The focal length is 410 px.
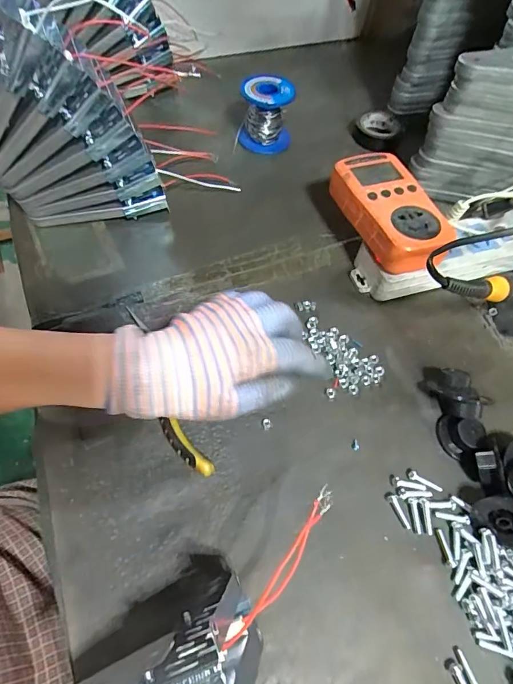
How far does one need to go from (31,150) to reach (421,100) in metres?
0.46

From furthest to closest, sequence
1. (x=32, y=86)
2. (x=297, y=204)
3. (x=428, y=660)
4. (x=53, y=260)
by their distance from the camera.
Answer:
(x=297, y=204) → (x=53, y=260) → (x=32, y=86) → (x=428, y=660)

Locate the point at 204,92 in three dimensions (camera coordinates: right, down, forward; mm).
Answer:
(-73, -347, 574)

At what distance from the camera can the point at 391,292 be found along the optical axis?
0.38 meters

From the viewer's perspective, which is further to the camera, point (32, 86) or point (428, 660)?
point (32, 86)

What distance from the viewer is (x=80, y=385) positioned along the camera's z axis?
0.25m

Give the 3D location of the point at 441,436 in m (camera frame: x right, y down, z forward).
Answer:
(0.147, 0.075, 0.327)

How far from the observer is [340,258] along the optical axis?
419mm

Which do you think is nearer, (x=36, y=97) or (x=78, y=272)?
(x=36, y=97)

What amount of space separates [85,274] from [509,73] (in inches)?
16.69

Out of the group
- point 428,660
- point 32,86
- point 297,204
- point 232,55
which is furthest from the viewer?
point 232,55

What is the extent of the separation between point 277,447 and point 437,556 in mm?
130

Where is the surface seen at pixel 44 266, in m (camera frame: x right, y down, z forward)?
(-0.198, -0.071, 0.384)

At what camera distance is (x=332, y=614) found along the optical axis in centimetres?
25.8

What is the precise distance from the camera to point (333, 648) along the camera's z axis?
248mm

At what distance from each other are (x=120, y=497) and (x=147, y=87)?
518mm

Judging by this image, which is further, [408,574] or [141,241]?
[141,241]

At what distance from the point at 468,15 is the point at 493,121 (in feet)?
0.52

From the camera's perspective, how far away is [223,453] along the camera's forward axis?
0.31m

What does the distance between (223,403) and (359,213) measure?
0.736 feet

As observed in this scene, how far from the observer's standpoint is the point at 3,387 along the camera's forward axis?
0.815ft

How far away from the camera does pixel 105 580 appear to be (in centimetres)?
26.0

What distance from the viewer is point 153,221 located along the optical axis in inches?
16.96
